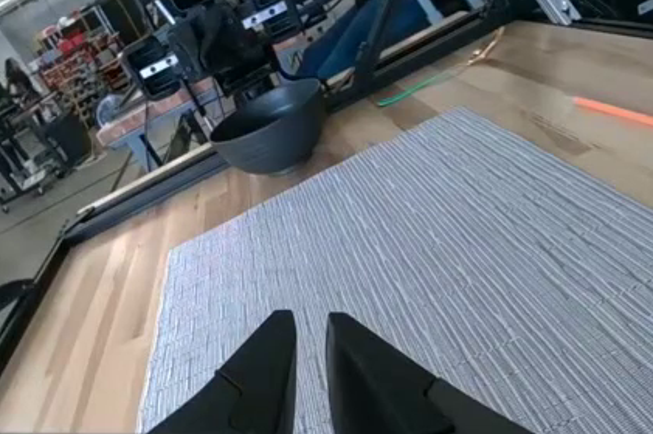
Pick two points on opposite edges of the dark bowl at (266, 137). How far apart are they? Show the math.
Actual size ≈ 13.2 cm
Edge pixels: (225, 157), (323, 108)
Size in pixels = √((323 − 225)² + (157 − 108)²) = 110 px
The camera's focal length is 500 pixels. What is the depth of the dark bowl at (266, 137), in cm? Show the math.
Depth = focal length × actual size ÷ size in pixels = 500 × 13.2 ÷ 110 = 60.0 cm
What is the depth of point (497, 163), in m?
0.42
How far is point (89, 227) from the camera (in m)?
0.79
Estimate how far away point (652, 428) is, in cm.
20.6
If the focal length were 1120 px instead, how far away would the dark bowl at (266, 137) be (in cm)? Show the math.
Depth = focal length × actual size ÷ size in pixels = 1120 × 13.2 ÷ 110 = 134.4 cm
